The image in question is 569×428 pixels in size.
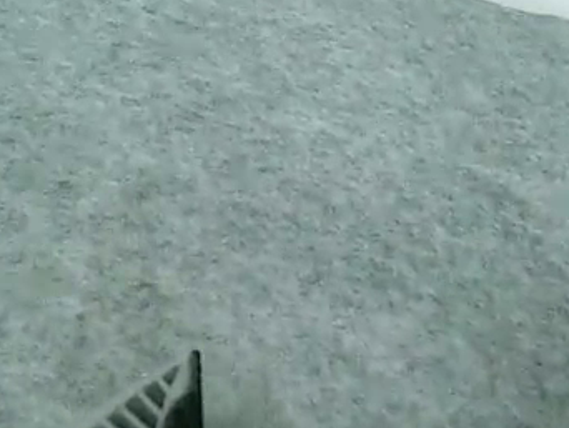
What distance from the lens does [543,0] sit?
33.4 centimetres

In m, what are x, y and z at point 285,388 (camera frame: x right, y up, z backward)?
(0.000, -0.044, -0.190)

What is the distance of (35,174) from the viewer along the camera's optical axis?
7.59 inches

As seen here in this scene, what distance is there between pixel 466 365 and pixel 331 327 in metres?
0.043

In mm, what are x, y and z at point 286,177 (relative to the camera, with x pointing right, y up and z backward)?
(1, 11, -220)

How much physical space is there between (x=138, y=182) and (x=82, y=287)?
0.034m

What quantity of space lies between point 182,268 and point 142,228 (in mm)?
15

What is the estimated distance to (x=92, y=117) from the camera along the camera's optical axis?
0.207 metres

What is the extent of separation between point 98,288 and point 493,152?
0.145 metres

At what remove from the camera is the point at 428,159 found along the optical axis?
0.806ft

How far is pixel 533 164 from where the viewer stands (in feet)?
0.868

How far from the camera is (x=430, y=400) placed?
20.5 centimetres

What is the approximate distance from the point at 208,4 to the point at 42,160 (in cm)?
8.3

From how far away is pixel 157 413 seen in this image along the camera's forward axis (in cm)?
10.8

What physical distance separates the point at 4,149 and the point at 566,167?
188mm

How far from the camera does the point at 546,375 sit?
22.4 centimetres

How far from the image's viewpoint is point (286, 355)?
7.64 inches

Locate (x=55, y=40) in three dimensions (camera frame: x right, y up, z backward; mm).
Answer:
(-66, 50, -220)
